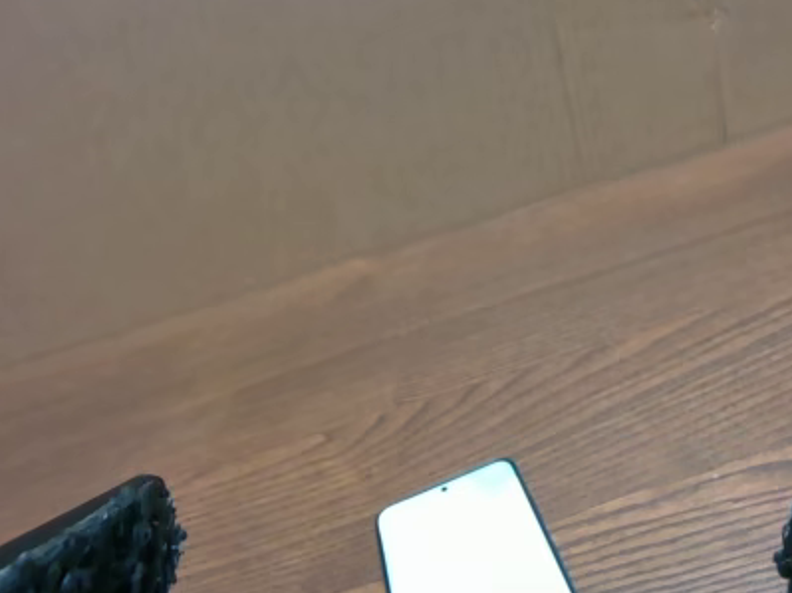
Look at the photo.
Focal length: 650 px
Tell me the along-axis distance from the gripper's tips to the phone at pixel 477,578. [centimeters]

12.4 cm.

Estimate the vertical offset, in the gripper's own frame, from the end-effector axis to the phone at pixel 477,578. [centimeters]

16.6 cm down.

